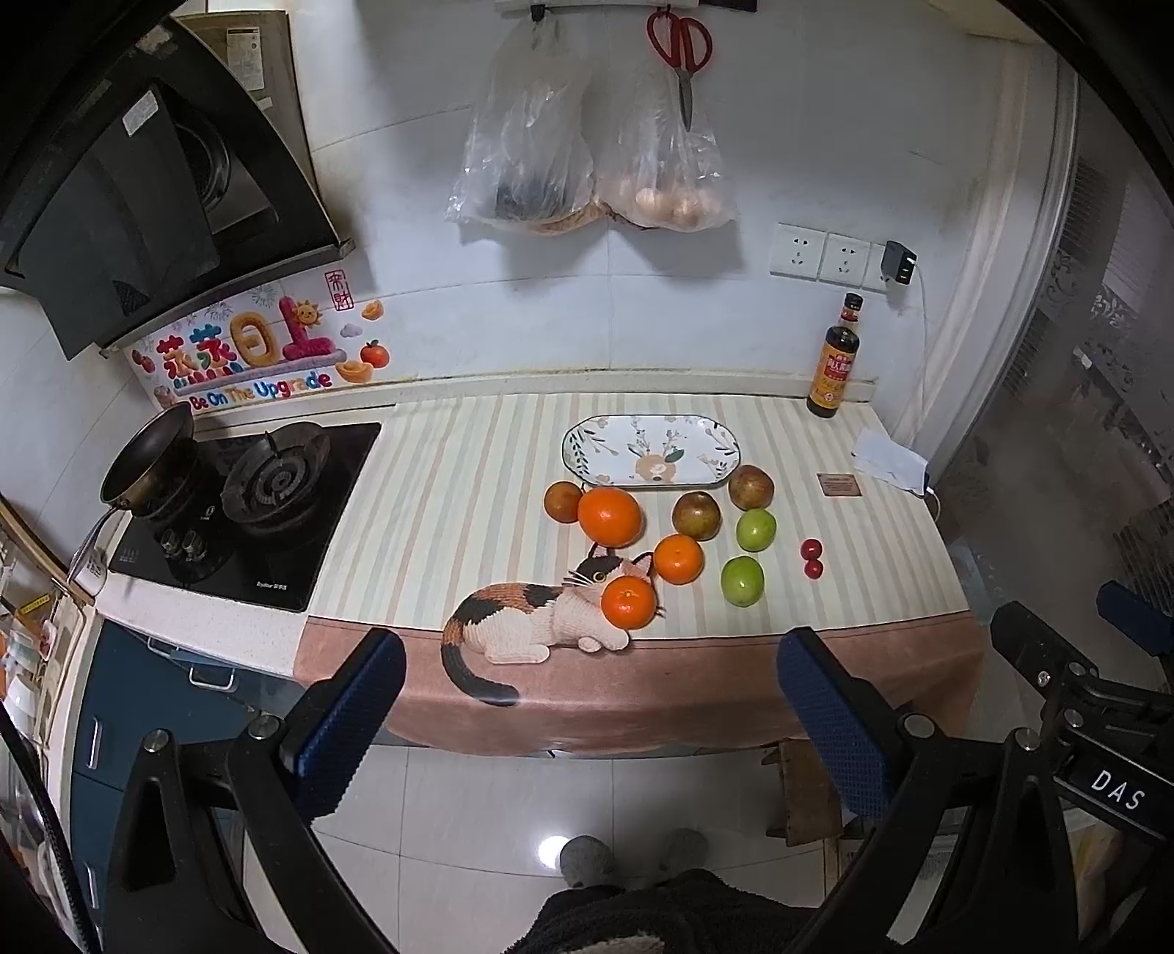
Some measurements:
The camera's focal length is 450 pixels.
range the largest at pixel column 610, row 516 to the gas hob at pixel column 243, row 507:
64 centimeters
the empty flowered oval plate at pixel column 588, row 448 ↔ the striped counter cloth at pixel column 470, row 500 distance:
20 centimeters
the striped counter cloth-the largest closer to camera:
The largest
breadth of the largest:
8 centimeters
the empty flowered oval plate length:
28 centimeters
